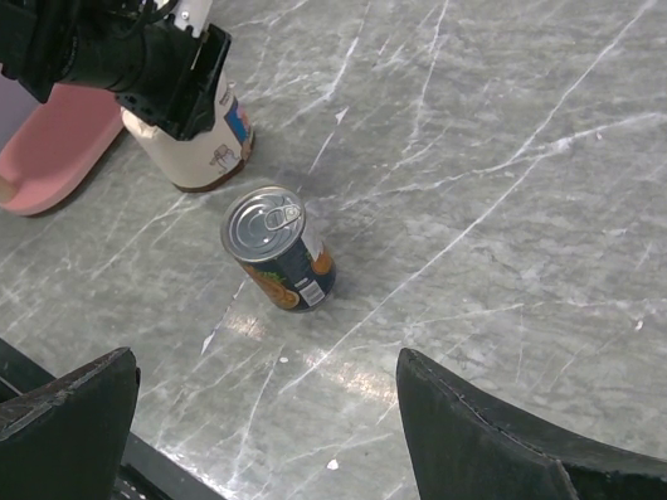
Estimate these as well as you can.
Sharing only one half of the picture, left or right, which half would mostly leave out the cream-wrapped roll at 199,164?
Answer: right
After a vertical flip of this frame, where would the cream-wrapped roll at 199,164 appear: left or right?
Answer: left
